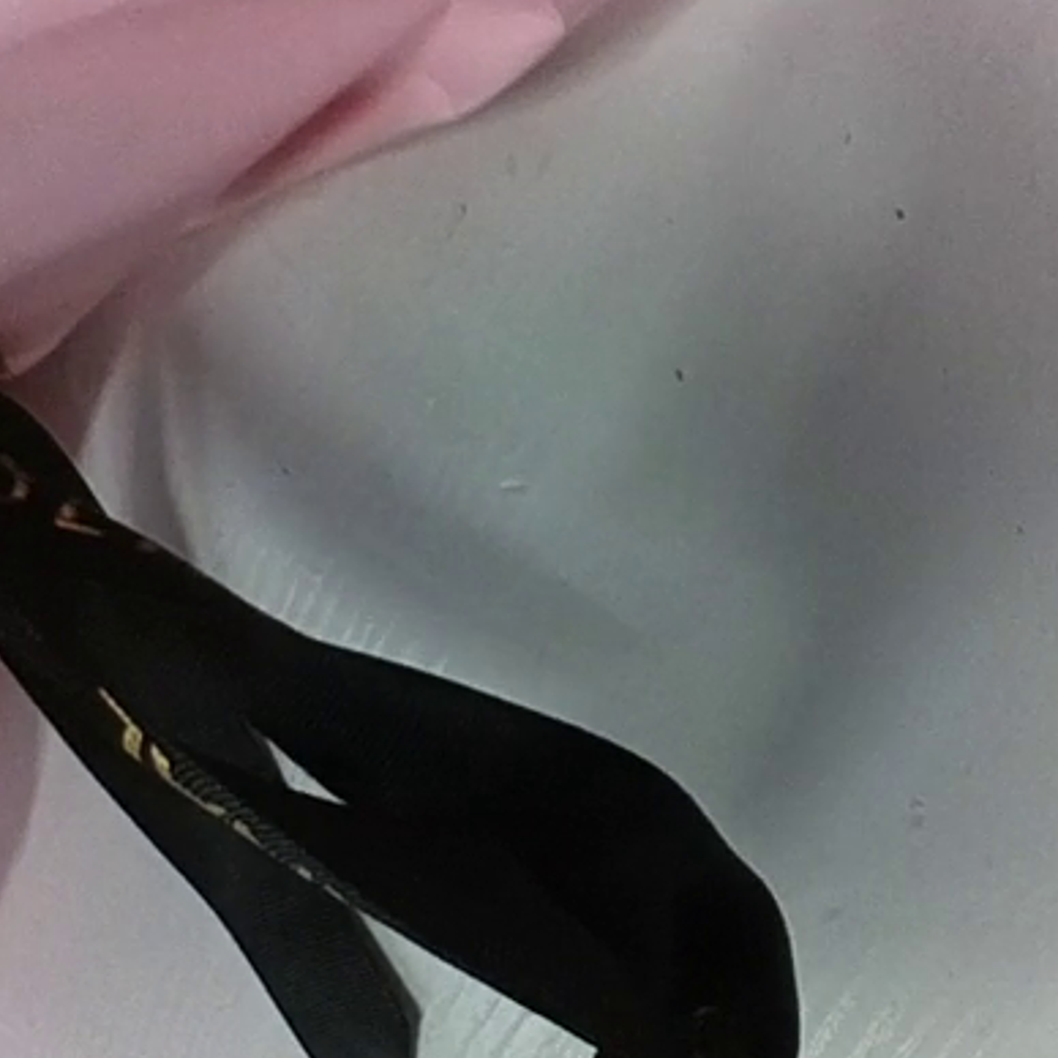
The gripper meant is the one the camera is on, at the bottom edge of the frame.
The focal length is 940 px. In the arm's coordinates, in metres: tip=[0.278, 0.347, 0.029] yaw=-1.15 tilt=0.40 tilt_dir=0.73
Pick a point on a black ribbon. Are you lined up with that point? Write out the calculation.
Black ribbon: at (484, 827)
Going straight down, the gripper lands at: (713, 921)
Gap right in the picture ≈ -0.027 m
Gap up in the picture ≈ 0.019 m
Picture right, in the arm's axes = (cos(yaw), sin(yaw)) = (cos(-1.15), sin(-1.15)) = (0.408, -0.913)
Picture up, in the arm's axes = (-sin(yaw), cos(yaw)) = (0.913, 0.408)
Move = gap right × picture right + gap up × picture up = -0.027 × (0.408, -0.913) + 0.019 × (0.913, 0.408) = (0.006, 0.032) m
Target = tip + move = (0.278, 0.347) + (0.006, 0.032) = (0.284, 0.379) m
Length of the move = √(0.006² + 0.032²) = 0.033 m
Lined up (within 0.02 m)? 0.033 ≥ 0.02, so no
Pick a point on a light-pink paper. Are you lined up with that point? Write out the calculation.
Light-pink paper: at (47, 96)
Going straight down, the gripper lands at: (713, 921)
Gap right in the picture ≈ -0.052 m
Gap up in the picture ≈ 0.096 m
Picture right, in the arm's axes = (cos(yaw), sin(yaw)) = (cos(-1.15), sin(-1.15)) = (0.408, -0.913)
Picture up, in the arm's axes = (-sin(yaw), cos(yaw)) = (0.913, 0.408)
Move = gap right × picture right + gap up × picture up = -0.052 × (0.408, -0.913) + 0.096 × (0.913, 0.408) = (0.066, 0.087) m
Target = tip + move = (0.278, 0.347) + (0.066, 0.087) = (0.344, 0.434) m
Length of the move = √(0.066² + 0.087²) = 0.109 m
Lined up (within 0.02 m)? 0.109 ≥ 0.02, so no
